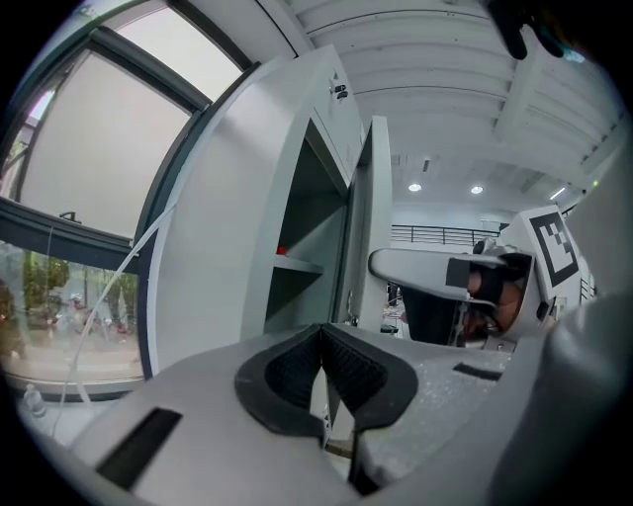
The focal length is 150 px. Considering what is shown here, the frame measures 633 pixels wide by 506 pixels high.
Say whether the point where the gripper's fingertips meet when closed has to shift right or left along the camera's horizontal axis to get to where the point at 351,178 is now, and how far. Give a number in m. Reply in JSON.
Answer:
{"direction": "right", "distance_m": 0.082}

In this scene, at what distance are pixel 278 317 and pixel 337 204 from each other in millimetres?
396

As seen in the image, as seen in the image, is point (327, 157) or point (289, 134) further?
point (327, 157)

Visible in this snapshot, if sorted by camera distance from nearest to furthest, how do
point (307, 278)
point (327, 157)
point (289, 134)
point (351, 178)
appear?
point (289, 134) < point (327, 157) < point (351, 178) < point (307, 278)

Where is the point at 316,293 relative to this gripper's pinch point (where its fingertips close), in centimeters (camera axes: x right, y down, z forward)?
(-1.2, 6.2, 29.5)

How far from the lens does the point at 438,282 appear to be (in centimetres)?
8.3

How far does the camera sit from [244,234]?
13.8 centimetres

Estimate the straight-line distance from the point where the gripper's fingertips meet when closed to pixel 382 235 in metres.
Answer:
0.094

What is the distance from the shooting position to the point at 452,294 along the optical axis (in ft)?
0.248

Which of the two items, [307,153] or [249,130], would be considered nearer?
[249,130]

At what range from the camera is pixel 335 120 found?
27.6 centimetres

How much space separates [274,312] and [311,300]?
142 mm

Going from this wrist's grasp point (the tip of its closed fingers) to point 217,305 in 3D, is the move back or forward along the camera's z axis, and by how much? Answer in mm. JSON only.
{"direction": "forward", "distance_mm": 29}

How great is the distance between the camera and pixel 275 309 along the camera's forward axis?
0.452 m

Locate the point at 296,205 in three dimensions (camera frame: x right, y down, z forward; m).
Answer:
(-0.074, -0.160, 0.500)

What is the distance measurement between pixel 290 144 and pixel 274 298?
429mm

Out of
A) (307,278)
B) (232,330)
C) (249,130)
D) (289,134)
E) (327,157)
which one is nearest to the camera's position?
(232,330)

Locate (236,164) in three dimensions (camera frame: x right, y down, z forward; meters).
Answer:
(-0.116, -0.125, 0.182)

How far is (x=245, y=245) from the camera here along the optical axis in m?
0.134

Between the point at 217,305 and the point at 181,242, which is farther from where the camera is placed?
the point at 181,242

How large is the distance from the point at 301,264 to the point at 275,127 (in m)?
0.250

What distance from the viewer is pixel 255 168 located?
157 mm

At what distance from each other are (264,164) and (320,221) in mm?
304

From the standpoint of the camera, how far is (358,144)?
47.9 centimetres

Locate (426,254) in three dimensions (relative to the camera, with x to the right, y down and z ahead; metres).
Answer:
(0.078, 0.002, 0.093)

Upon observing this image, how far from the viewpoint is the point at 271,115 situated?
0.593 ft

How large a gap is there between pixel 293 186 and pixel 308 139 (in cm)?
21.6
